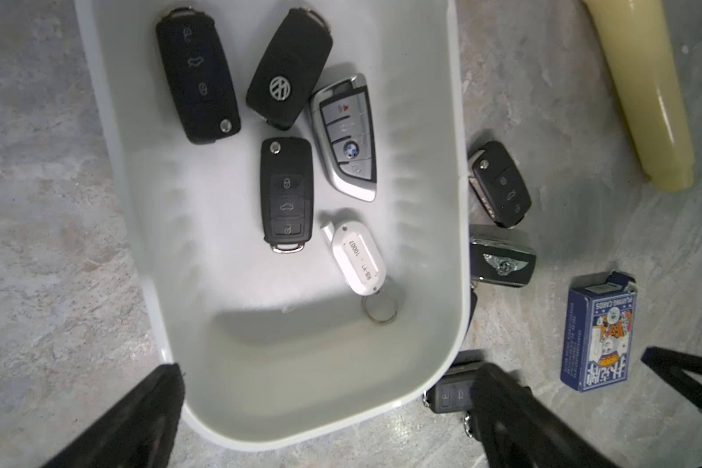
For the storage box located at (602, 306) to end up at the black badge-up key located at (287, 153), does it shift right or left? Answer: left
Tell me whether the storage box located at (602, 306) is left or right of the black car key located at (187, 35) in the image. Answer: right
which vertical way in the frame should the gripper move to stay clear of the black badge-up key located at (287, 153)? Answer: down
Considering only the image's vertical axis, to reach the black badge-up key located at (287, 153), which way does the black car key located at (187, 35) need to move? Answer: down
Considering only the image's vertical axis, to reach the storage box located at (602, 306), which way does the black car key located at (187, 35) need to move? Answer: down
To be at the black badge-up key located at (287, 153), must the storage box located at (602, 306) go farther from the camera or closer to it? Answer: closer
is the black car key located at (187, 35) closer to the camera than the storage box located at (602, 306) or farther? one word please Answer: closer
